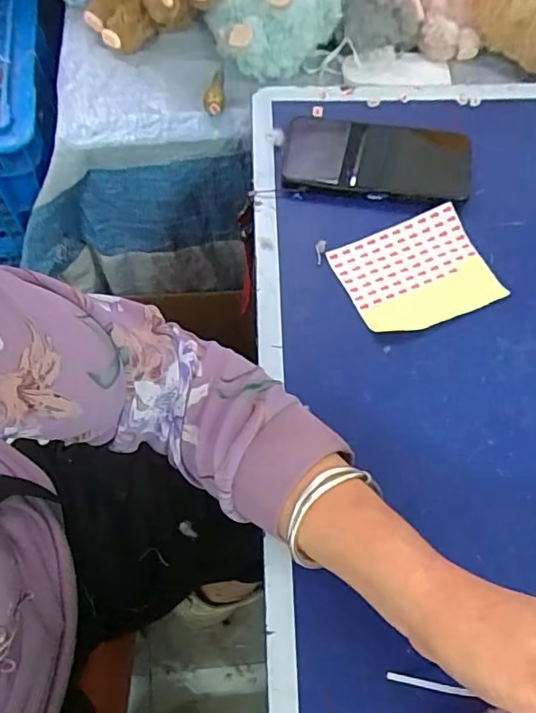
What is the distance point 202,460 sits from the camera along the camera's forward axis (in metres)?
0.346

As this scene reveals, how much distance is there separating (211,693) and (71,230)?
2.238ft

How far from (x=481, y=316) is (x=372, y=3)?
0.352 metres

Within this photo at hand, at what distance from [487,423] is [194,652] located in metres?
0.625

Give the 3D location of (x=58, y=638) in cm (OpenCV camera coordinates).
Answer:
(-17.2, 23.1, 40.9)

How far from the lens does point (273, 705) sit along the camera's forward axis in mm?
309

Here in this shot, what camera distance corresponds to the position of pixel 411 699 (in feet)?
1.021

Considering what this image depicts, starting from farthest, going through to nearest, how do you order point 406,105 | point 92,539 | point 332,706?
point 406,105, point 92,539, point 332,706

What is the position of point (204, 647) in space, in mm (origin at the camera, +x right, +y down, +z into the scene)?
(-100, 459, 789)

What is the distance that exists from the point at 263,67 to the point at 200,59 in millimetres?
72

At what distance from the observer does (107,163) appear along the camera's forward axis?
0.590m

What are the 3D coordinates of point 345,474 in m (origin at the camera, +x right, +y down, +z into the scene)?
(0.046, 0.072, 0.315)

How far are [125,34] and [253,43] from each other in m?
0.133

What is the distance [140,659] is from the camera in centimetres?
77.7

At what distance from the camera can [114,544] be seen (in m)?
0.483

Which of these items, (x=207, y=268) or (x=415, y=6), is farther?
(x=207, y=268)

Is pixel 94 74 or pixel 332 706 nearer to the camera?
pixel 332 706

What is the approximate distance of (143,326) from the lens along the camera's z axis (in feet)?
1.181

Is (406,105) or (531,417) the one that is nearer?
(531,417)

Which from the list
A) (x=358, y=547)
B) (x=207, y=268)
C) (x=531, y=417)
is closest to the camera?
(x=358, y=547)

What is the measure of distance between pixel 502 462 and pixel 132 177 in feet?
1.513

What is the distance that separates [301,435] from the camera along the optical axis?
13.22 inches

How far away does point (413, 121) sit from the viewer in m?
0.556
